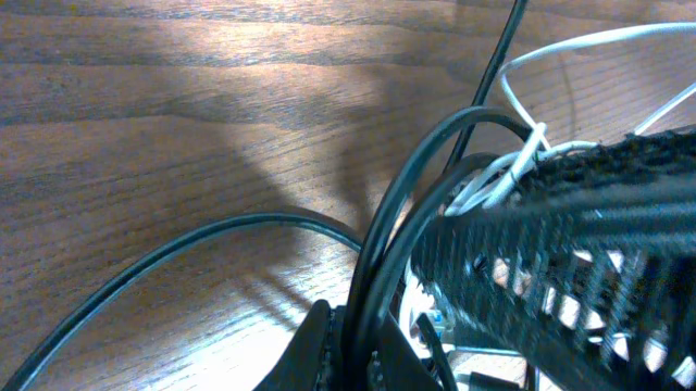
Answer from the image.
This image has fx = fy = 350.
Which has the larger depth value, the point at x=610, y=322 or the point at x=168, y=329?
the point at x=168, y=329
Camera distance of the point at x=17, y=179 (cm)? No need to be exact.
9 cm or so.
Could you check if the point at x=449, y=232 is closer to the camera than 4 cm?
No
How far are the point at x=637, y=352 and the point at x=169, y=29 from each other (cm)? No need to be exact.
Straight line: 14 cm.
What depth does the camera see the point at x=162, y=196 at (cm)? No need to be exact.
I'd estimate 10 cm.
